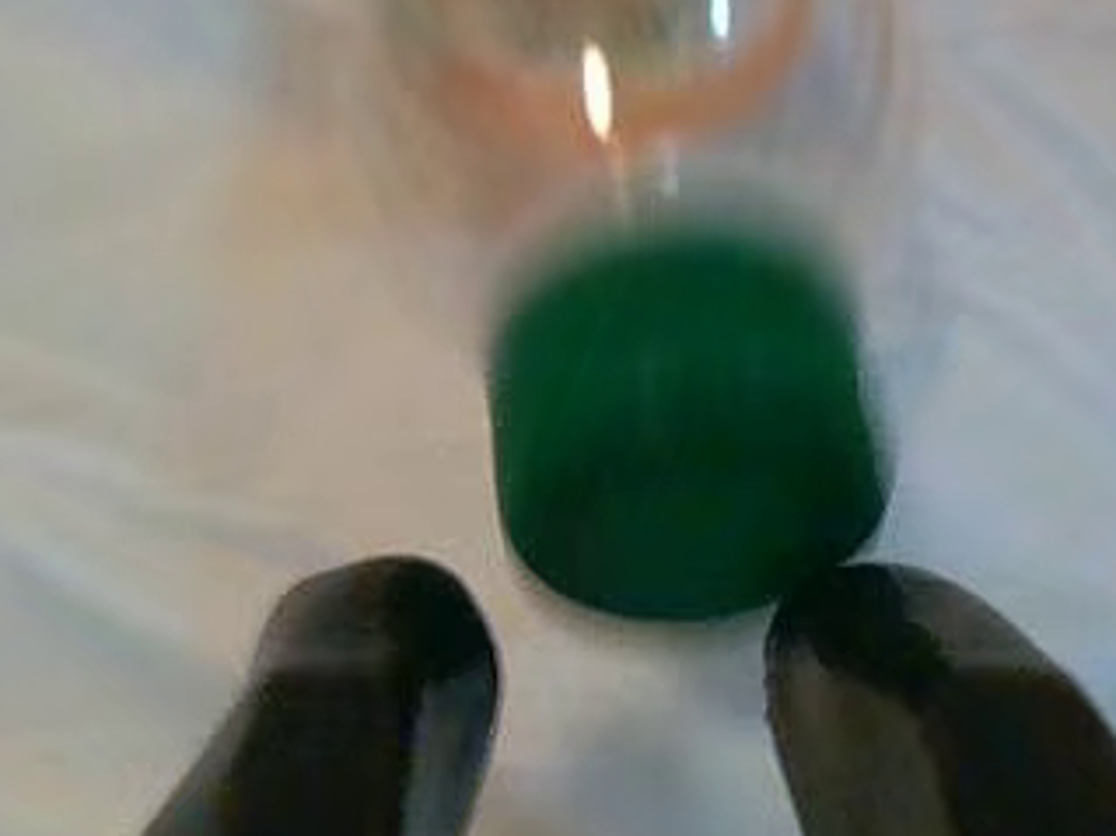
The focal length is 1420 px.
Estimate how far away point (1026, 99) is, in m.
0.185
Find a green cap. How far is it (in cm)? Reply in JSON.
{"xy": [687, 445], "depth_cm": 9.5}
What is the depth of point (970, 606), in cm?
8.8
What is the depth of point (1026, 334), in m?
0.171
